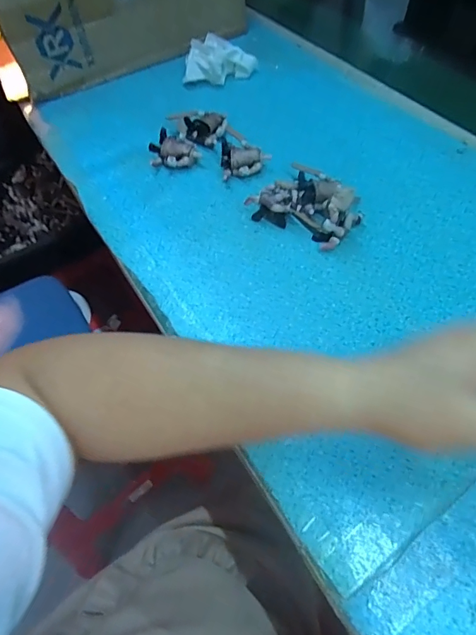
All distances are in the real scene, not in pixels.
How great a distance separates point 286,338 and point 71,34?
533mm

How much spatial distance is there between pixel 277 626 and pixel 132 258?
40.7 cm

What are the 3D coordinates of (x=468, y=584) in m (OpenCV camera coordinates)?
(0.146, 0.169, 0.274)

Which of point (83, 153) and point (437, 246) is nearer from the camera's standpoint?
point (437, 246)

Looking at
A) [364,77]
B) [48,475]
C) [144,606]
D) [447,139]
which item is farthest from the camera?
[364,77]

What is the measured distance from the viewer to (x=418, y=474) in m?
0.314

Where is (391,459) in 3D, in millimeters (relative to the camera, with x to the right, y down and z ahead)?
(114, 105, 322)

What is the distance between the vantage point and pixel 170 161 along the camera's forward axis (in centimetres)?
52.3

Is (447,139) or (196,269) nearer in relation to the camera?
(196,269)

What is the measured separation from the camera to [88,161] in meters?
0.557

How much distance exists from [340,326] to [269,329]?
64mm

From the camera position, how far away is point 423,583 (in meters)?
0.276

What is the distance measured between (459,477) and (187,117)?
1.604 ft

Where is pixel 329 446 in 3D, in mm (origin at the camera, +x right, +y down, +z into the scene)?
(70, 99, 331)

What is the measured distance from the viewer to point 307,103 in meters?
0.601

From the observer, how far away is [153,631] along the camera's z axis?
366 millimetres

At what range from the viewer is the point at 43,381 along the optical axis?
0.828 feet

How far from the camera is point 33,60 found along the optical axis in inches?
23.36

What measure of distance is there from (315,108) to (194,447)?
50.4cm

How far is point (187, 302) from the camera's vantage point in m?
0.422

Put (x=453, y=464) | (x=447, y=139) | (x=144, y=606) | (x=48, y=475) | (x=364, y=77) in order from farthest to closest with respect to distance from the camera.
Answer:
(x=364, y=77) > (x=447, y=139) > (x=144, y=606) > (x=453, y=464) > (x=48, y=475)

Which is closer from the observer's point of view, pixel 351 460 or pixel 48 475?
pixel 48 475
